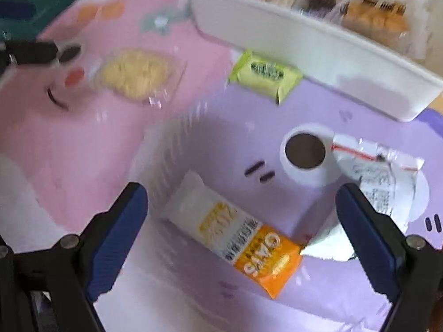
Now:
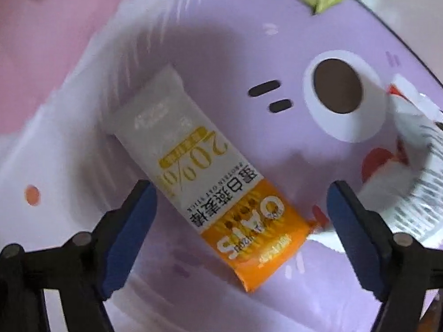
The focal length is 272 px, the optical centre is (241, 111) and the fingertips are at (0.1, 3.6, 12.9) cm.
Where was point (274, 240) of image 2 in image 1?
[278, 259]
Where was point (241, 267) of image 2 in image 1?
[263, 281]
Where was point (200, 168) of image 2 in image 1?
[223, 226]
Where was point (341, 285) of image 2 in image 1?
[339, 283]
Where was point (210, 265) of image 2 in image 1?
[244, 285]
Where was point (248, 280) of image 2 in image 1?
[270, 289]
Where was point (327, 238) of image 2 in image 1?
[316, 252]
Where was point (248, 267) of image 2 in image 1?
[267, 279]
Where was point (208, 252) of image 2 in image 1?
[241, 277]
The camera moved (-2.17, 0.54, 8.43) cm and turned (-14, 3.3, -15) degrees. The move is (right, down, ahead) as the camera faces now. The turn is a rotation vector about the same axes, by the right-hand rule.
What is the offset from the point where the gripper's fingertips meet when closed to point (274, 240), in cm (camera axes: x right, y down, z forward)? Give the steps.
Same point in image 1: (278, 259)
Lens distortion: too large to triangulate
Estimated depth ≈ 12.0 cm
Right of the camera ≈ 1.6 cm
Down from the camera ≈ 6.2 cm
From the fingertips = (right, down, depth) − fingertips = (1.6, 6.2, 12.0) − (0.1, 3.6, 12.9) = (1.5, 2.6, -0.9) cm
Between the fingers? no
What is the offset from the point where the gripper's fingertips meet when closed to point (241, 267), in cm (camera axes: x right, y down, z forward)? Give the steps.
Same point in image 1: (263, 281)
Lens distortion: too large to triangulate
Estimated depth ≈ 11.5 cm
Right of the camera ≈ 0.0 cm
Down from the camera ≈ 7.5 cm
From the fingertips = (right, down, depth) − fingertips = (0.0, 7.5, 11.5) − (0.1, 3.6, 12.9) = (-0.1, 3.9, -1.4) cm
Between the fingers? no
